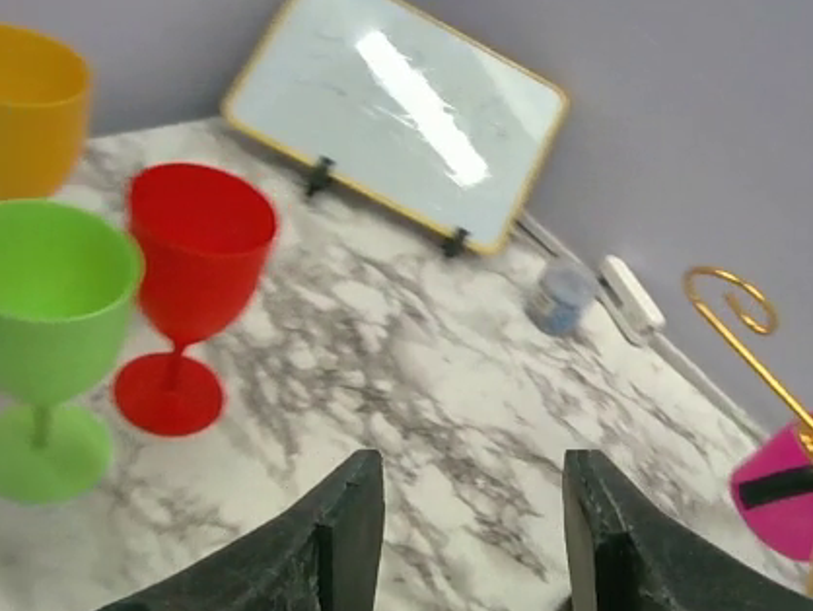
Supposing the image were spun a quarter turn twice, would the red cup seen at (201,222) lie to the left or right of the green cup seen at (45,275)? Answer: Left.
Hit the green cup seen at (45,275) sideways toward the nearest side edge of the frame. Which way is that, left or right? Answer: Left.
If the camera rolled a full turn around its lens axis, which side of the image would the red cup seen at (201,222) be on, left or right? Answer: Left.
